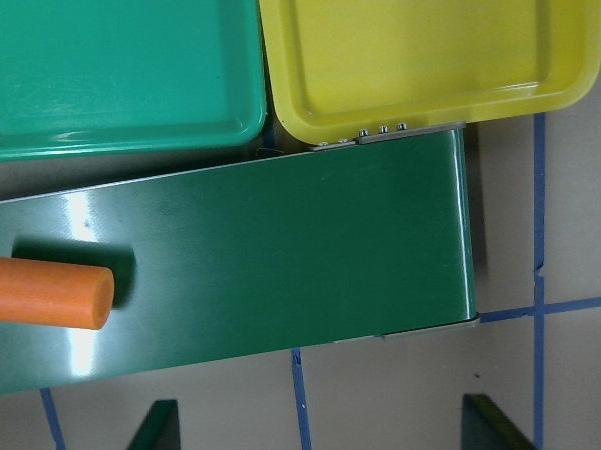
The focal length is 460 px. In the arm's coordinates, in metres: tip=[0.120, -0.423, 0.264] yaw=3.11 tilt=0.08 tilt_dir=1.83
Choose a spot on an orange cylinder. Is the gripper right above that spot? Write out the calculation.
Orange cylinder: pixel (15, 289)
Going straight down, the gripper lands at: (293, 273)
Error right in the image: about -0.198 m
Error up in the image: about -0.001 m
Image right, in the arm's axes = (cos(yaw), sin(yaw)) = (cos(3.11), sin(3.11)) = (-1.000, 0.032)
Image up, in the arm's axes = (-sin(yaw), cos(yaw)) = (-0.032, -1.000)
Move = error right * image right + error up * image up = -0.198 * (-1.000, 0.032) + (-0.001) * (-0.032, -1.000) = (0.198, -0.005) m
New position = tip + move = (0.120, -0.423) + (0.198, -0.005) = (0.318, -0.428) m
Distance to move = sqrt(0.198^2 + (-0.005)^2) = 0.198 m
Lined up (within 0.02 m)? 0.198 >= 0.02, so no
